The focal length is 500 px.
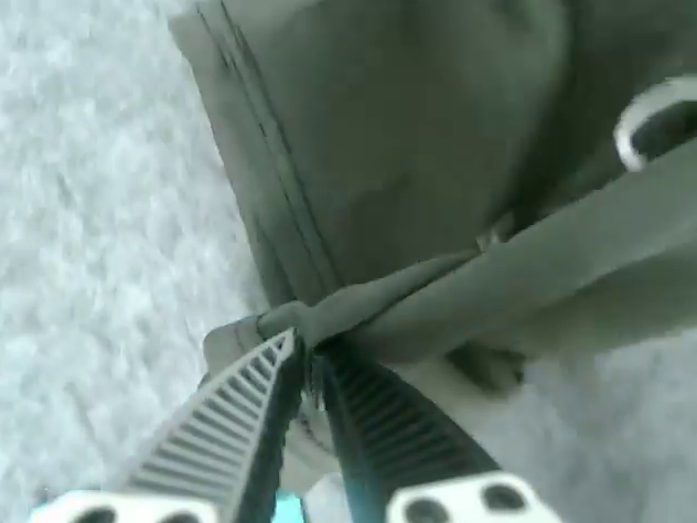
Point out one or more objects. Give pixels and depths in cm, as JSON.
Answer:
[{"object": "olive shirt", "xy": [414, 161], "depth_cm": 16.9}]

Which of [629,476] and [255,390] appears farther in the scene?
[629,476]

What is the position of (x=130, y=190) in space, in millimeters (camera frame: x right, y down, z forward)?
(-81, -26, 185)

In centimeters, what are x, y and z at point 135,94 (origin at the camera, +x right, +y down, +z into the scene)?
(-7.7, -6.0, 17.9)

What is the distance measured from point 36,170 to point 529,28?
18.0 cm

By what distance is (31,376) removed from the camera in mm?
200

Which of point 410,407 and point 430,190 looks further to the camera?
point 430,190

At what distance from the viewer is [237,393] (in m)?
0.101

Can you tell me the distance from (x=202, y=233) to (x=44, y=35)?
8.9 cm

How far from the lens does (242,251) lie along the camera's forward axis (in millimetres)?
186

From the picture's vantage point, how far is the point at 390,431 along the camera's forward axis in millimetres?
92

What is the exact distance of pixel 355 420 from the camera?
9.6cm

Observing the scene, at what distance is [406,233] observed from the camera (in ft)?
0.568

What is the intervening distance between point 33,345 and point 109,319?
0.113 ft

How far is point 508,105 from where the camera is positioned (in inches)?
6.32

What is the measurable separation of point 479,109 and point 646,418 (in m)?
0.128

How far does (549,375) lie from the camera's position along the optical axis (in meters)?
0.184

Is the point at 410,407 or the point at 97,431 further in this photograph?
the point at 97,431
